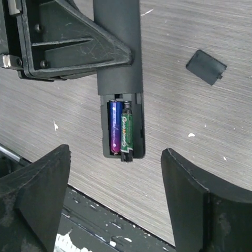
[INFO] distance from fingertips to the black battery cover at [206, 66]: 29.9 centimeters
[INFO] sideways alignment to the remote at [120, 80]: right by 0.3 centimeters
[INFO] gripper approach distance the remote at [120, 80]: 6.4 centimeters
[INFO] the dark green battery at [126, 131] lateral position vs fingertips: right by 0.9 centimeters
